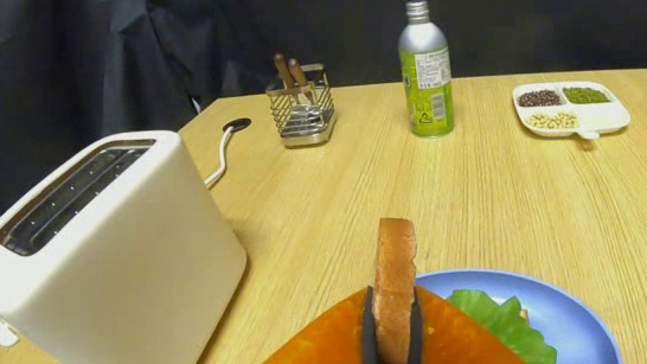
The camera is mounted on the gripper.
farther from viewpoint the white toaster seen at [110, 260] vs the wooden table seen at [572, 212]: the wooden table
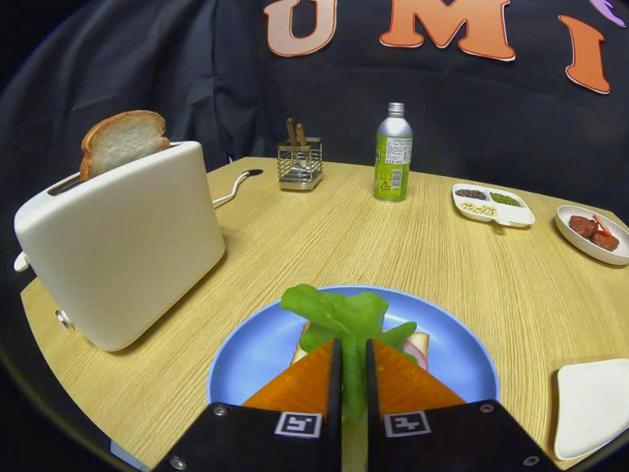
farther from viewpoint the green bottle seen at [392, 154] vs the bread seen at [418, 342]: the green bottle
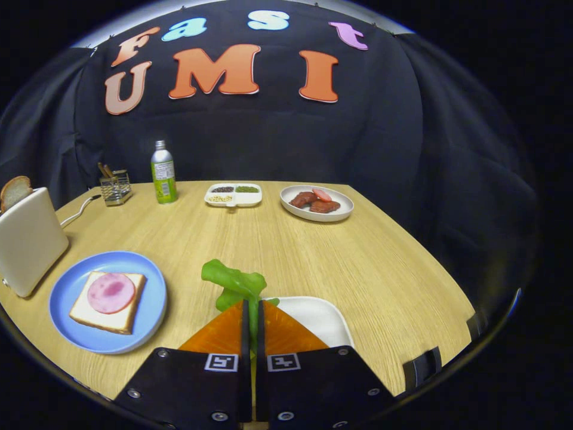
farther from viewpoint the spot at [290, 135] vs the blue plate seen at [152, 298]: the spot at [290, 135]
